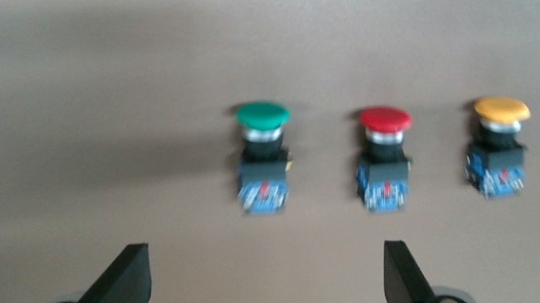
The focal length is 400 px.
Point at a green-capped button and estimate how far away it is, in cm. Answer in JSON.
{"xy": [262, 115], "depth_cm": 27.9}
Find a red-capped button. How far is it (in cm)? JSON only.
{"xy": [380, 118], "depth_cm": 29.9}
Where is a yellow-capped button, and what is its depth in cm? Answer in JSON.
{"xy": [499, 110], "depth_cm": 30.9}
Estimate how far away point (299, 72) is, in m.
0.30
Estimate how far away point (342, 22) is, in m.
0.29
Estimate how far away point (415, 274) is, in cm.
12.2
